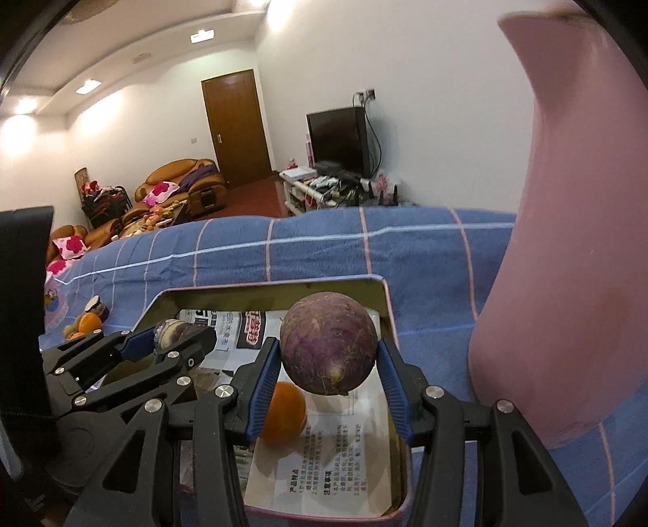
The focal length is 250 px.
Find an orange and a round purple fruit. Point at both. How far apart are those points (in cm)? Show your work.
Orange: at (283, 412), depth ≈ 11.8 cm
Round purple fruit: at (329, 342), depth ≈ 9.6 cm
Difference in the image plane ≈ 5.2 cm
Depth difference = 11.8 − 9.6 = 2.2 cm
Distance = √(difference in the image plane² + depth difference²) = √(5.2² + 2.2²) = 5.6 cm
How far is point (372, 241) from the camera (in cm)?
21.2
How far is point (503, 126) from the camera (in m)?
0.59
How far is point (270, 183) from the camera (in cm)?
379.1
